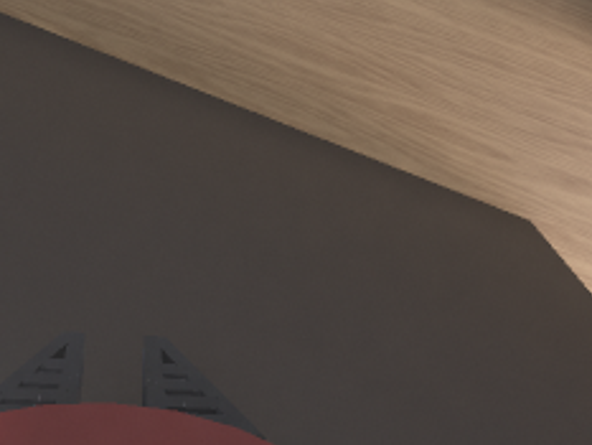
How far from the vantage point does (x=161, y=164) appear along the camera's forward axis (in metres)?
0.672

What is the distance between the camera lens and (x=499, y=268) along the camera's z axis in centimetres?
79.4

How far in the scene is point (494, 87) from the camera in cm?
103.2

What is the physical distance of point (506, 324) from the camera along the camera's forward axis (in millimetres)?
649

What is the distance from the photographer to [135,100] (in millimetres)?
850

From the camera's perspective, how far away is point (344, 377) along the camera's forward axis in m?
0.450

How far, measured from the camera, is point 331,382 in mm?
438
